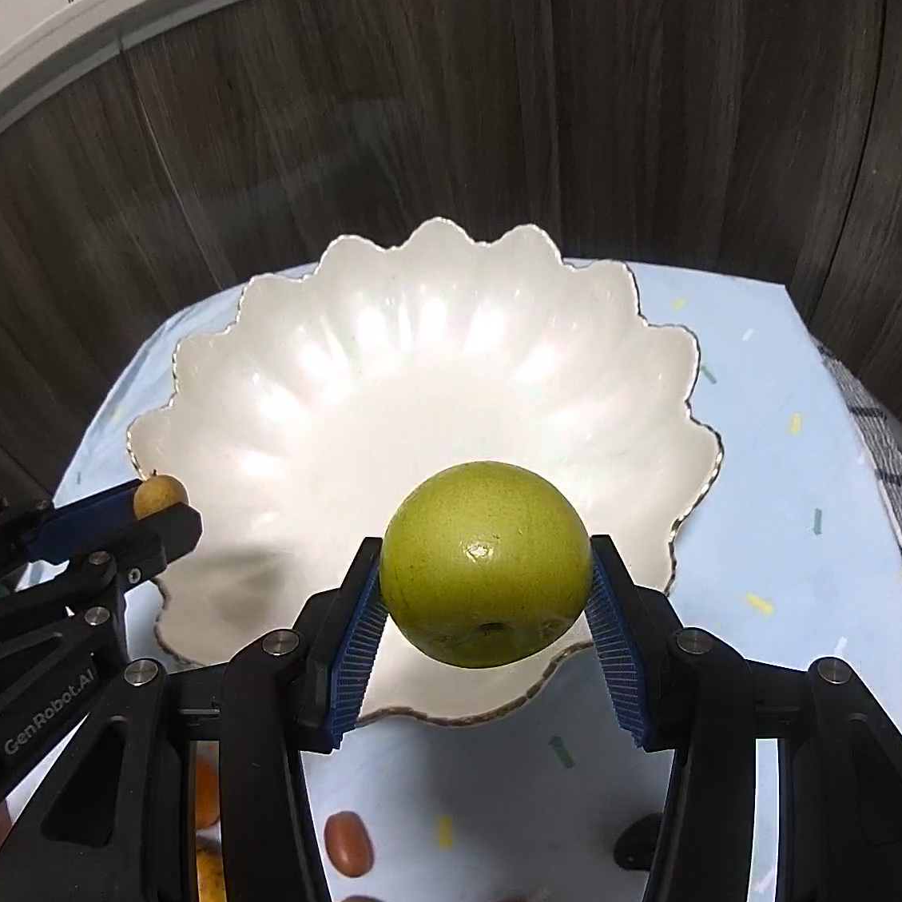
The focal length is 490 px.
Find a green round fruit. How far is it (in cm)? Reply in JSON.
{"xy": [484, 554], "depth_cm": 9.1}
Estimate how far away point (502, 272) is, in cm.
28.8
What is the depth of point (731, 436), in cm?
25.0
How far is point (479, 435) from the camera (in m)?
0.269
